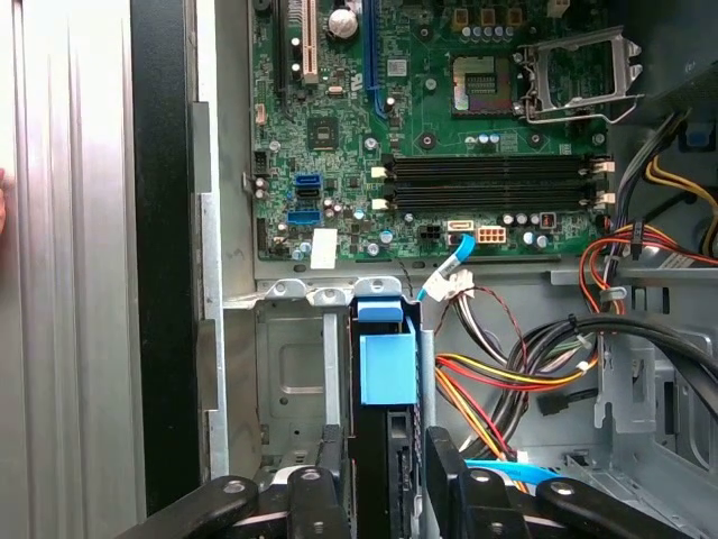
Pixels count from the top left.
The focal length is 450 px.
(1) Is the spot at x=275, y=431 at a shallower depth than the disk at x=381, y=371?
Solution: nope
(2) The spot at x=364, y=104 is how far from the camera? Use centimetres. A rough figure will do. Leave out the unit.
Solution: 31
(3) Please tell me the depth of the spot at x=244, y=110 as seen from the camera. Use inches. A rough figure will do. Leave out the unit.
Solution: 11
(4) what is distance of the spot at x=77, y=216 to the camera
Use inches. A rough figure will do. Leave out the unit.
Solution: 13
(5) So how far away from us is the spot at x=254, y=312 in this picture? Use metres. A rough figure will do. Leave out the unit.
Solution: 0.31
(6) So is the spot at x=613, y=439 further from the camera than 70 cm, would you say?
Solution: nope
